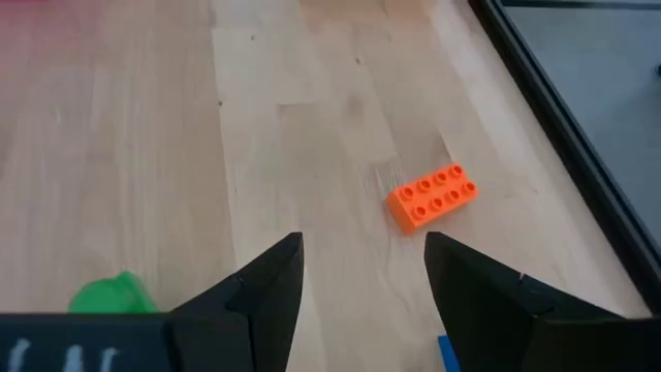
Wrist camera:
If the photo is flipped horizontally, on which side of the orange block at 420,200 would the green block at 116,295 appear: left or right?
right

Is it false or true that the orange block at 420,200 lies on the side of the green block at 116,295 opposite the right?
false

